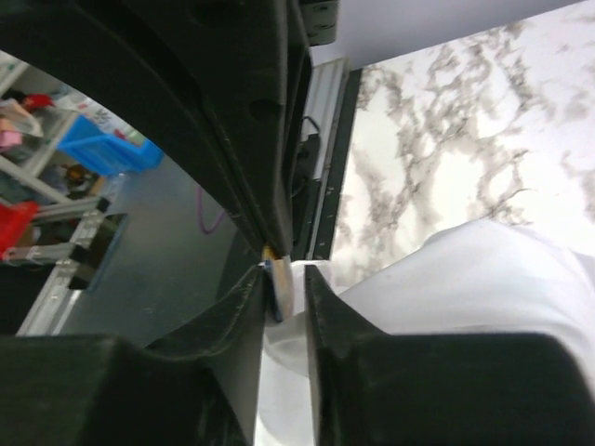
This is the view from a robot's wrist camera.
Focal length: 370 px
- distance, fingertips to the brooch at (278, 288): 0.8 centimeters
